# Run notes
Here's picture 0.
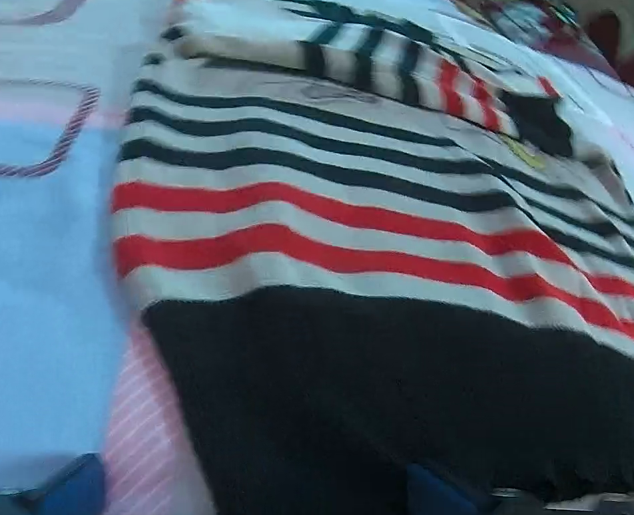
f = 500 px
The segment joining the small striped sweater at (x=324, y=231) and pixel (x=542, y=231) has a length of 14.7cm.
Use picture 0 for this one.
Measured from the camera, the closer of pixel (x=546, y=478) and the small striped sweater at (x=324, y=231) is pixel (x=546, y=478).
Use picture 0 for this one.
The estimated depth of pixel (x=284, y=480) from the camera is 14.7cm.
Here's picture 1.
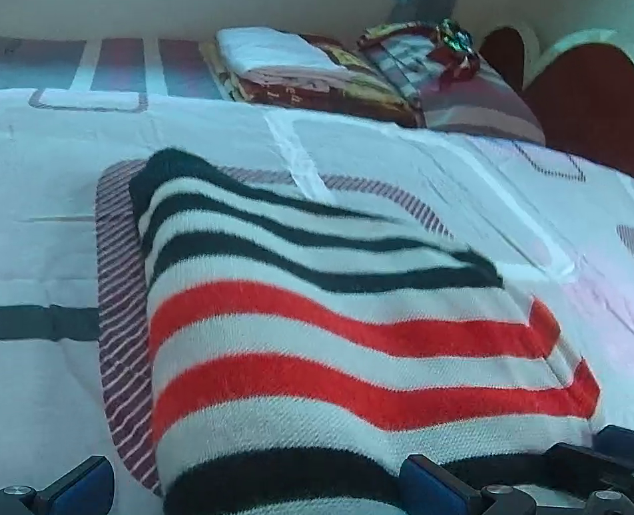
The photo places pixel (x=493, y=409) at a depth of 19.4cm.
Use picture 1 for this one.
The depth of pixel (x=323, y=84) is 124.5cm.
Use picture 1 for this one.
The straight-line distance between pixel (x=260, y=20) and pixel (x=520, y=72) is 103.1cm.
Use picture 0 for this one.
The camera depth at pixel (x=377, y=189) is 27.7cm.
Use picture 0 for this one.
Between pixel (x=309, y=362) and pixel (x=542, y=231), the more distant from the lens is pixel (x=542, y=231).
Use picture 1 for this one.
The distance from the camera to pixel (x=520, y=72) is 183.0cm.
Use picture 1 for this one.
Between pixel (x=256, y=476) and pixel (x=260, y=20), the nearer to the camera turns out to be pixel (x=256, y=476).
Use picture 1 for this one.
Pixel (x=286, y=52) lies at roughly 131.0cm from the camera.
